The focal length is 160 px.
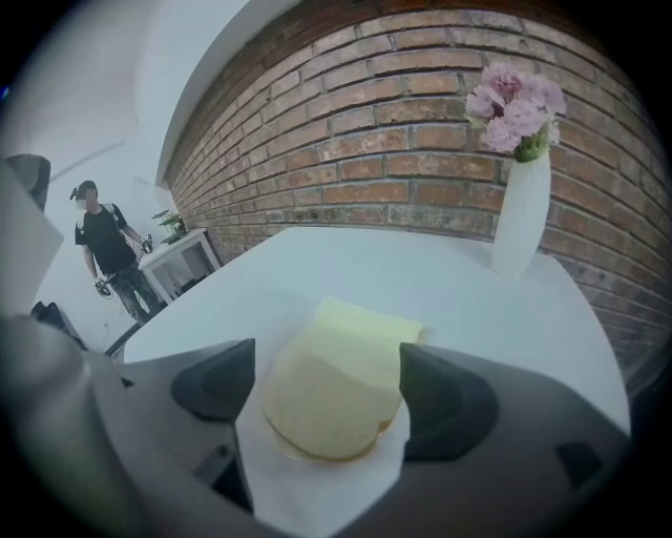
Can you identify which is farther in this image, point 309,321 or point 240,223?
point 240,223

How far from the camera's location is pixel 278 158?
17.05 inches

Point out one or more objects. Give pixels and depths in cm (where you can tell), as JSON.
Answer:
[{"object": "bread", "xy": [324, 405]}, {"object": "yellow slice", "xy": [361, 331], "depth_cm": 18.4}]

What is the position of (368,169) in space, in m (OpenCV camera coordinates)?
(0.088, -0.235, 0.338)

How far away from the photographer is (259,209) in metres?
0.612

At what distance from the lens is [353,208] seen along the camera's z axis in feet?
1.359

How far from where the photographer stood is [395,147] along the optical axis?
11.05 inches

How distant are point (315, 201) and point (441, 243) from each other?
1.183ft

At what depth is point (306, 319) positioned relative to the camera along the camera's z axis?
0.211 m

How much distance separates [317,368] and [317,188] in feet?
1.446

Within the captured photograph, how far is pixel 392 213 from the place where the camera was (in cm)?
36.9

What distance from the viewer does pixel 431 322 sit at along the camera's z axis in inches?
6.78

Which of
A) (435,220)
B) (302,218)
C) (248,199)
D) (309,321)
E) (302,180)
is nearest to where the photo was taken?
(309,321)

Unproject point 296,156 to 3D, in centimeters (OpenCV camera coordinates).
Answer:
(-10.0, -32.9, 40.3)

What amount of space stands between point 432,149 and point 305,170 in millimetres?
333

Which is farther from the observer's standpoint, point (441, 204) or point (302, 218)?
point (302, 218)

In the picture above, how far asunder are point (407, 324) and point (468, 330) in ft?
0.255

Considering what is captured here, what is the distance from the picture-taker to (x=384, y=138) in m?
0.279
